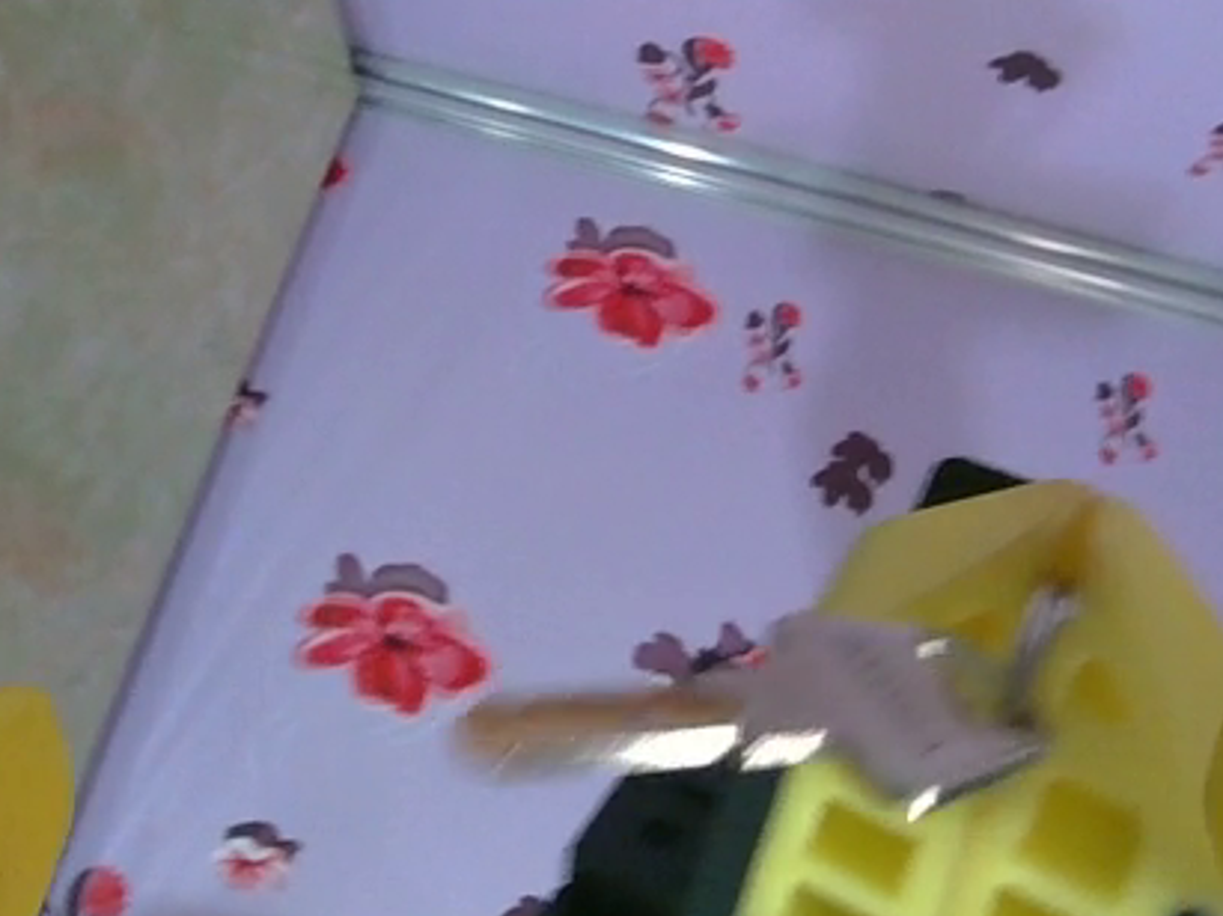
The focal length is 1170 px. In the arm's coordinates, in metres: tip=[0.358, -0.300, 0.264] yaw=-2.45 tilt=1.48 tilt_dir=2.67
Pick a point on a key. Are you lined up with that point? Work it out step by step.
Key: pixel (861, 703)
Going straight down, the gripper lands: left of the picture
Error right in the picture ≈ -0.007 m (as if seen from straight overhead; perspective puts the point's pixel right of the landing spot)
Error up in the picture ≈ -0.024 m
Picture right, in the arm's axes = (cos(yaw), sin(yaw)) = (cos(-2.45), sin(-2.45)) = (-0.770, -0.638)
Picture up, in the arm's axes = (-sin(yaw), cos(yaw)) = (0.638, -0.770)
Move = error right × picture right + error up × picture up = -0.007 × (-0.770, -0.638) + (-0.024) × (0.638, -0.770) = (-0.010, 0.023) m
Target = tip + move = (0.358, -0.300) + (-0.010, 0.023) = (0.348, -0.277) m
Distance to move = √((-0.010)² + 0.023²) = 0.025 m
Lined up (within 0.02 m)? 0.025 ≥ 0.02, so no
